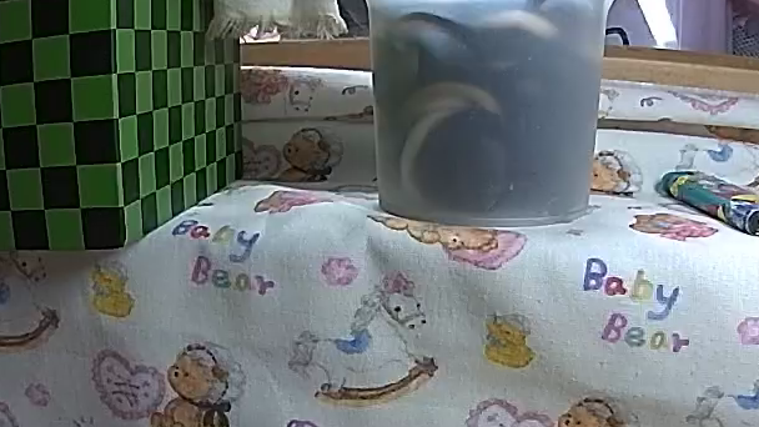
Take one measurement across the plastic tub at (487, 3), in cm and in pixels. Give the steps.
Physical size ≈ 7.6 cm
Edges: (372, 64), (599, 64)
Size in the image = 599 - 372 = 227 px
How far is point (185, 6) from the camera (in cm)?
24.6
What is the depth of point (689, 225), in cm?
24.9
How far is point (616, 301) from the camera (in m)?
0.230
